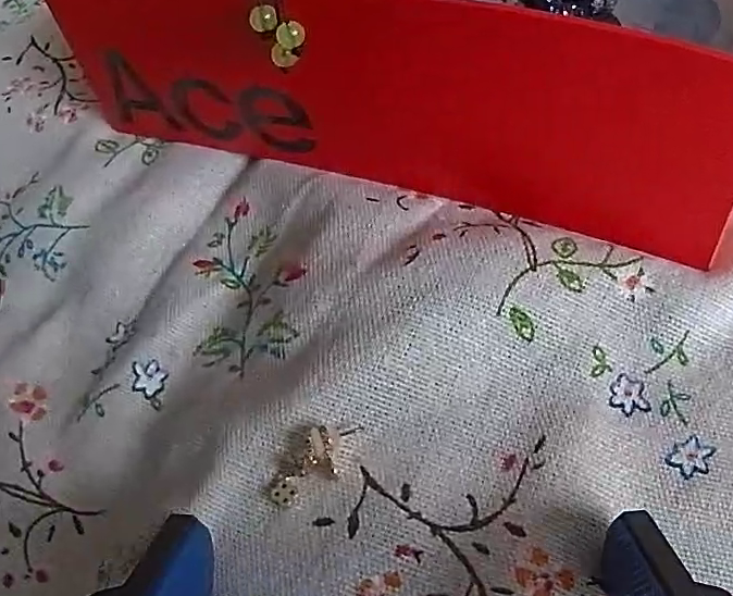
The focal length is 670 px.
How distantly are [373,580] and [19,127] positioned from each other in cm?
18.6

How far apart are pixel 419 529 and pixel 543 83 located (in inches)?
3.33

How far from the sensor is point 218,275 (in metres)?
0.161

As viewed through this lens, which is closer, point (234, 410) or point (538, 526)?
point (538, 526)

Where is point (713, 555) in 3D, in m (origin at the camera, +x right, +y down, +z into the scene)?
(0.063, 0.046, 0.104)

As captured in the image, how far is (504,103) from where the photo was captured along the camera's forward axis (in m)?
0.126

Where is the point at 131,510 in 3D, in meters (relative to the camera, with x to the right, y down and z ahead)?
(-0.049, 0.043, 0.127)

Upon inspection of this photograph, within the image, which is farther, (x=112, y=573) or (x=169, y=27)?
(x=169, y=27)

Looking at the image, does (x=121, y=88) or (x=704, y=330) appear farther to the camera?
(x=121, y=88)

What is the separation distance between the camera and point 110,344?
0.506 ft

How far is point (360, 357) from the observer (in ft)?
0.437

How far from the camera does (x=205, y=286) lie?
0.159 m

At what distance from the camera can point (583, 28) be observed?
103 mm

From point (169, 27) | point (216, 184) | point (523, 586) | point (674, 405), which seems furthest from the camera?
point (216, 184)

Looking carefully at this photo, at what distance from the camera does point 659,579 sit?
0.084 metres

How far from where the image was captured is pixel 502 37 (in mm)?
112

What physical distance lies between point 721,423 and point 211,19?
13.9 centimetres

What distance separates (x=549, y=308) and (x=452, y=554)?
53mm

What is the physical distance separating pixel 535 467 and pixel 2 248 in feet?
0.511

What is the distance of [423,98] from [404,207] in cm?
3.0

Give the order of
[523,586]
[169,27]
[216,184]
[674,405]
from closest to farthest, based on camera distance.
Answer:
[523,586], [674,405], [169,27], [216,184]

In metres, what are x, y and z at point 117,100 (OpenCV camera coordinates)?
(-0.074, -0.059, 0.184)

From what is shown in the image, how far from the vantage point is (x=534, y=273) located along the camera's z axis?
13.6cm
